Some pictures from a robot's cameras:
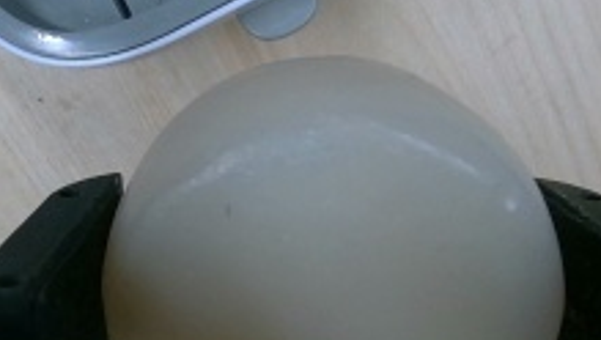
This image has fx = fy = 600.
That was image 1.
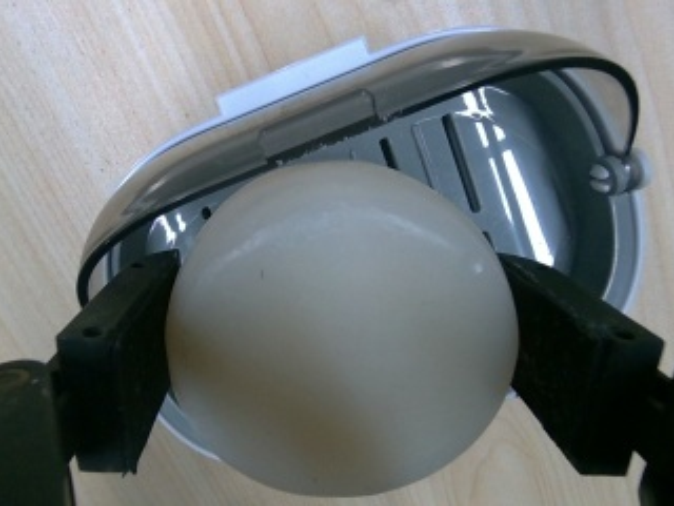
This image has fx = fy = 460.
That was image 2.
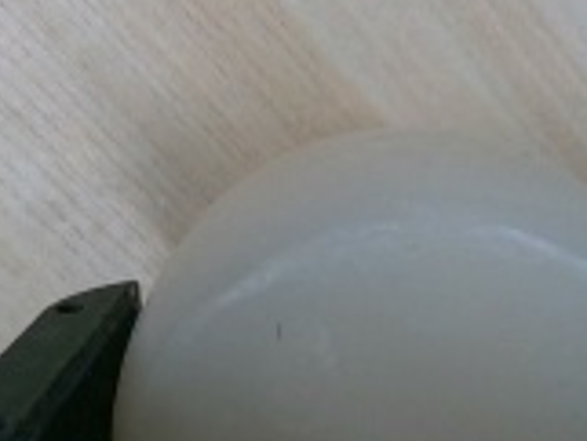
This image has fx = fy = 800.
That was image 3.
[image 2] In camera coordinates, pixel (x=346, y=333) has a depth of 7.7 centimeters.
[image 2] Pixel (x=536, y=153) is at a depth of 14.5 centimeters.
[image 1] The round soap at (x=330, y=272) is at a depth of 7.6 centimeters.
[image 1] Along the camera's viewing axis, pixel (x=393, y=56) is 19.4 centimeters out.
